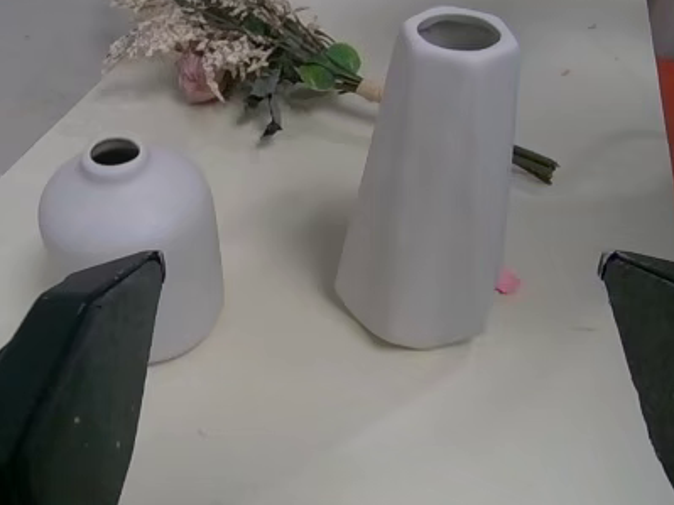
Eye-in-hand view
How far is pixel (380, 203) from where the picture was taken? Tell me briefly. -> From the lens, pixel (380, 203) is about 26.7 centimetres away.
I want to know how far pixel (603, 176) is from the camera. Tell me briefly. -> Along the camera's viewing axis, pixel (603, 176) is 40.8 centimetres out.
Q: distance between pixel (239, 171) and pixel (309, 190)? Tell me briefly. -> Taking depth into account, pixel (239, 171) and pixel (309, 190) are 4.6 centimetres apart.
Checking: how far is pixel (462, 225) from my camera right now? Tell me briefly. -> Looking through the camera, pixel (462, 225) is about 26.3 centimetres away.
camera to pixel (239, 171) distance pls
Tell me briefly. -> Seen from the camera, pixel (239, 171) lies at a depth of 39.8 centimetres.
Would you say pixel (309, 190) sits under 72 centimetres away from the camera? Yes or no? -> Yes.
From this vantage point, how far off is pixel (95, 419)? Tell me briefly. -> The estimated depth of pixel (95, 419) from the camera is 7.4 centimetres.
the depth at pixel (538, 311)? Tell me briefly. -> From the viewpoint of this photo, pixel (538, 311) is 33.1 centimetres away.
